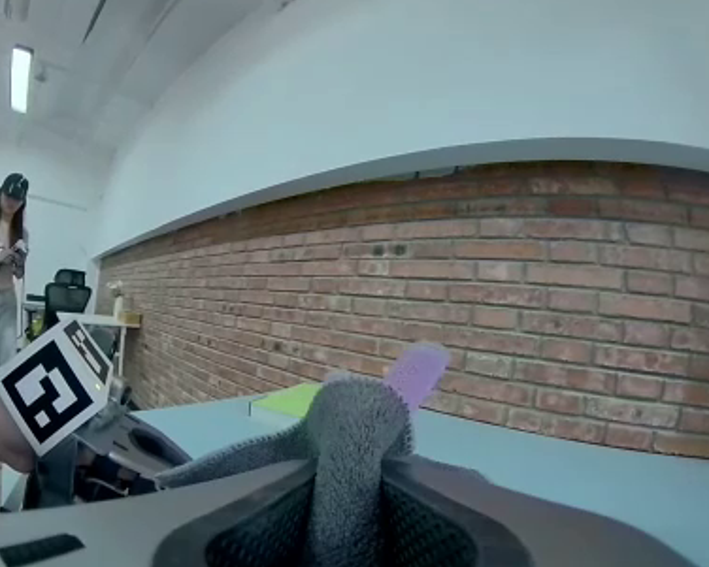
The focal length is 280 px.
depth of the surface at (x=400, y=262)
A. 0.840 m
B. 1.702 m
A.
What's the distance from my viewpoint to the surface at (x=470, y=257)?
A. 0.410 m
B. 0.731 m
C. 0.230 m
B.
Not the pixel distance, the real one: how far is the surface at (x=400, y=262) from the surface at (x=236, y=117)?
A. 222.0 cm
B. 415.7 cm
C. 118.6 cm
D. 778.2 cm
C.
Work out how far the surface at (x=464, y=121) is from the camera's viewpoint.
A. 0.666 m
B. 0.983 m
A.
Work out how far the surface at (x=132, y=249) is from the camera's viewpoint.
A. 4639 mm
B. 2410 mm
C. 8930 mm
B.
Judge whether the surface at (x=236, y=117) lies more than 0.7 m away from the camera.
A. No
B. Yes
B.
